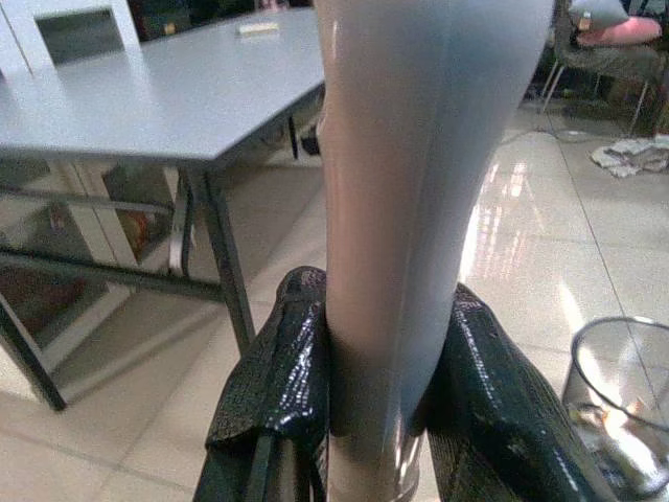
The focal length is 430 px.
> Which is nearer to the camera, would you say: the spot at (x=639, y=454) or the spot at (x=385, y=428)?
spot at (x=385, y=428)
> What's the distance from my viewpoint to the spot at (x=59, y=77) in metres? Leave out the unit.
0.786
> the depth at the spot at (x=366, y=441) in metres? Leave out the unit.
0.074
> How far is the spot at (x=73, y=60) from me, looking through this camera in metres? Leave out the unit.
0.951
> is the spot at (x=91, y=384) more distant from the lens than the spot at (x=225, y=395)
Yes.
